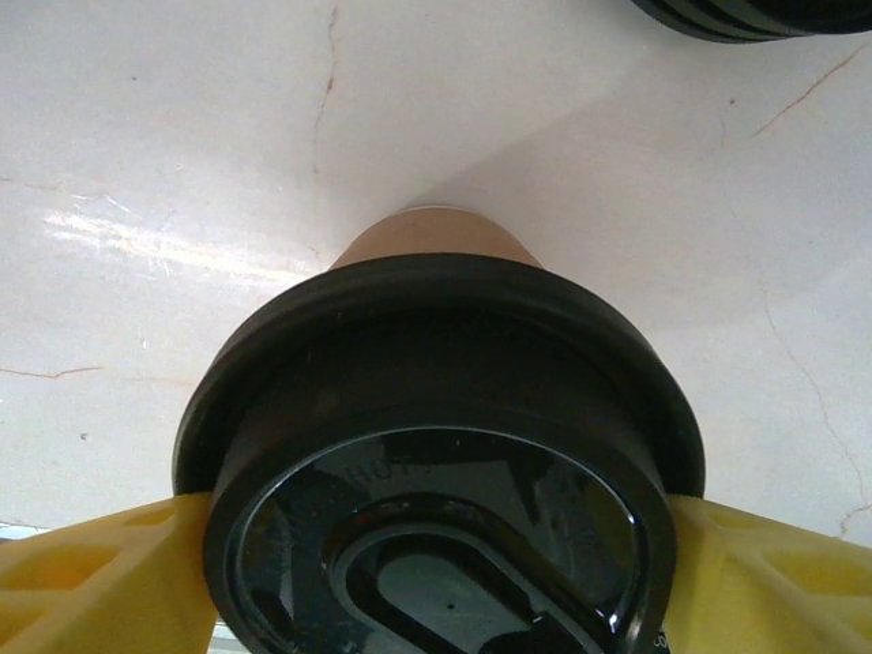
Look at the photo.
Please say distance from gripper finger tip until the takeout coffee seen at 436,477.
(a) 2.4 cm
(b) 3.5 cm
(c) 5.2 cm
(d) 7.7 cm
a
